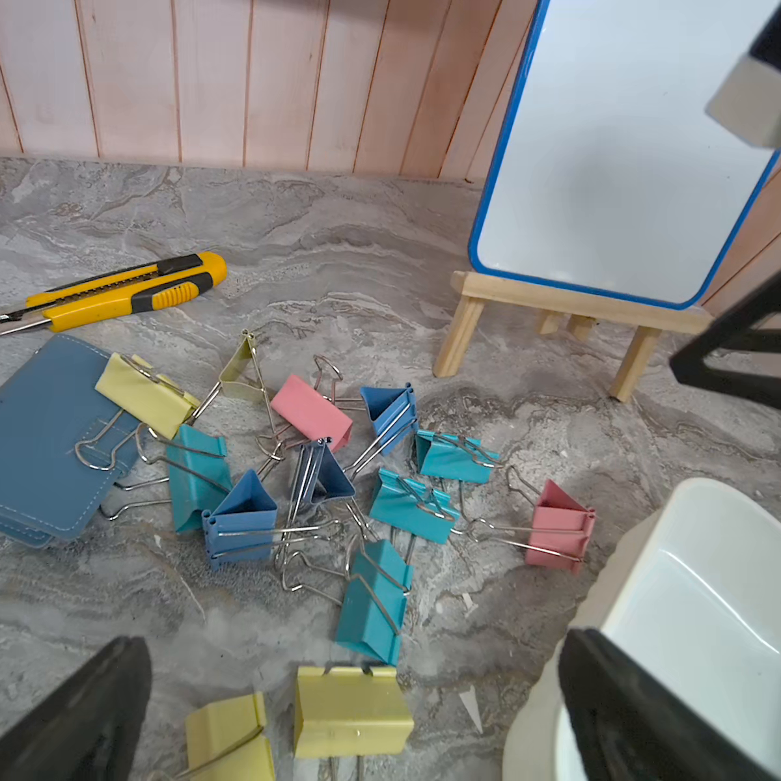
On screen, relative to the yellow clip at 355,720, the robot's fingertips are higher.
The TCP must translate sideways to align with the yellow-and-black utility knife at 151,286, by 5.6 inches left.
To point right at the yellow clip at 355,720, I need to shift 0.0 inches right and 4.5 inches down.
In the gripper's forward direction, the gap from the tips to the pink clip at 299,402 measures 7.2 inches.
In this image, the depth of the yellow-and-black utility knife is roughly 12.1 inches.
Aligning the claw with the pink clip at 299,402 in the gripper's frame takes 1.4 inches left and 1.5 inches down.
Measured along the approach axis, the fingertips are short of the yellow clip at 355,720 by 1.9 inches.
